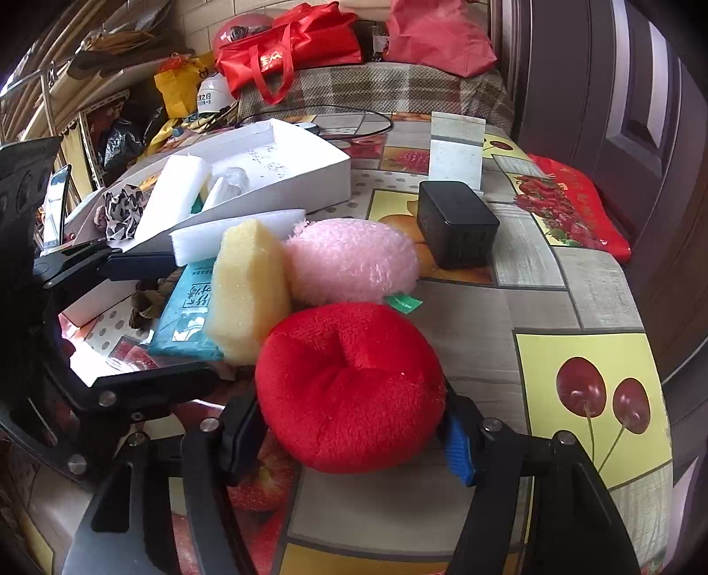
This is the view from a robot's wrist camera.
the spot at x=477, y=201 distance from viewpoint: 0.172 meters.
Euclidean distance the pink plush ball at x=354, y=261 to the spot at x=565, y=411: 0.136 meters.
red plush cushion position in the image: x=350, y=385
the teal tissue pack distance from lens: 0.127 meters.
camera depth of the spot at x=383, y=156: 0.318 meters.
